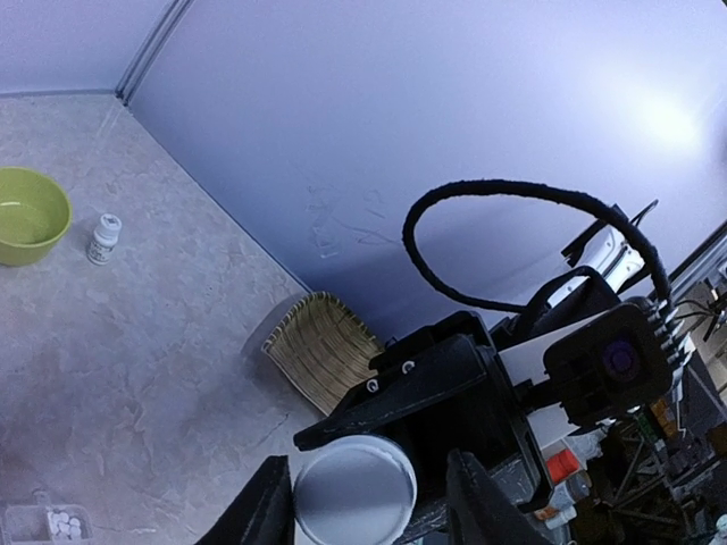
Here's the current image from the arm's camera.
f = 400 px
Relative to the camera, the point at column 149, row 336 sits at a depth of 36.7cm.
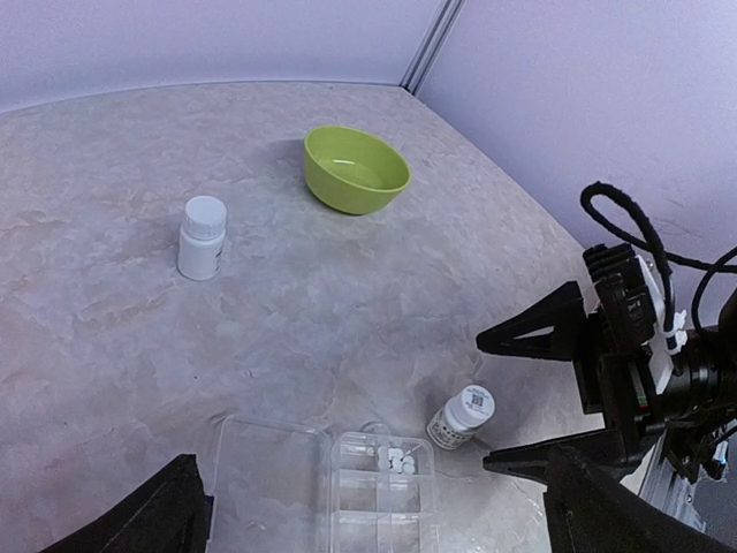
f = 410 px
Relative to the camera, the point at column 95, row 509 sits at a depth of 15.8cm.
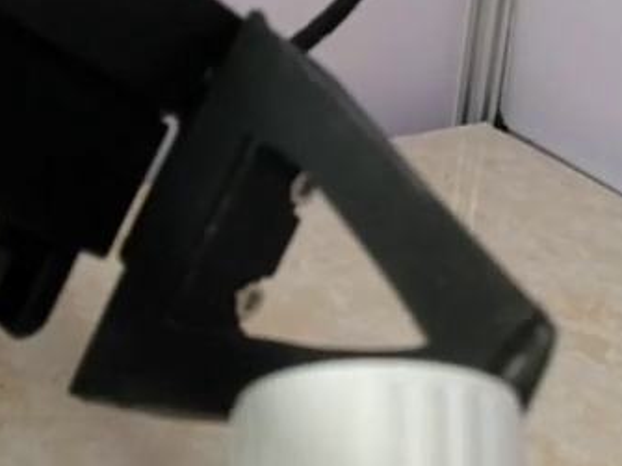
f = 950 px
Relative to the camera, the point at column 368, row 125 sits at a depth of 13.6cm.
